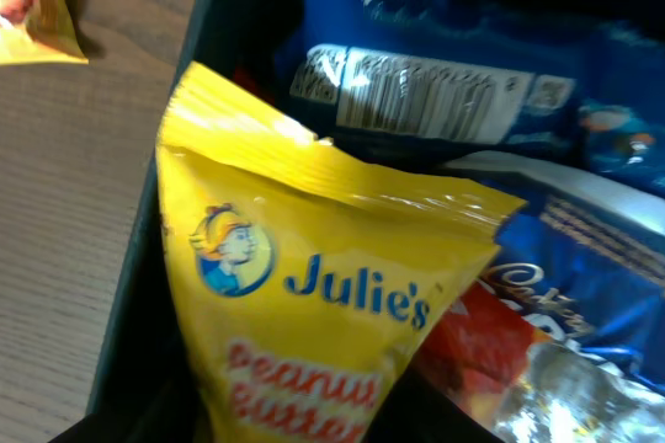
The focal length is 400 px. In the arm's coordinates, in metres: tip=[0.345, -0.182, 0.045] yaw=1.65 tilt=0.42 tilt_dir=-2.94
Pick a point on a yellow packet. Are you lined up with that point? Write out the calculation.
Yellow packet: at (328, 246)
Where the gripper would land: (273, 363)
Gap right in the image ≈ 0.011 m
Gap up in the image ≈ 0.031 m
Image right, in the arm's axes = (cos(yaw), sin(yaw)) = (cos(1.65), sin(1.65)) = (-0.079, 0.997)
Image up, in the arm's axes = (-sin(yaw), cos(yaw)) = (-0.997, -0.079)
Move = gap right · image right + gap up · image up = 0.011 · (-0.079, 0.997) + 0.031 · (-0.997, -0.079) = (-0.032, 0.009) m
Goal = tip + move = (0.345, -0.182) + (-0.032, 0.009) = (0.313, -0.173) m
Length of the move = √((-0.032)² + 0.009²) = 0.033 m
Lined up (within 0.02 m)? 0.033 ≥ 0.02, so no
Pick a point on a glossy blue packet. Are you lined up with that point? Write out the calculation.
Glossy blue packet: at (623, 111)
Where the gripper would land: (273, 363)
Gap right in the image ≈ 0.070 m
Gap up in the image ≈ 0.057 m
Image right, in the arm's axes = (cos(yaw), sin(yaw)) = (cos(1.65), sin(1.65)) = (-0.079, 0.997)
Image up, in the arm's axes = (-sin(yaw), cos(yaw)) = (-0.997, -0.079)
Move = gap right · image right + gap up · image up = 0.070 · (-0.079, 0.997) + 0.057 · (-0.997, -0.079) = (-0.062, 0.065) m
Goal = tip + move = (0.345, -0.182) + (-0.062, 0.065) = (0.283, -0.117) m
Length of the move = √((-0.062)² + 0.065²) = 0.090 m
Lined up (within 0.02 m)? 0.090 ≥ 0.02, so no
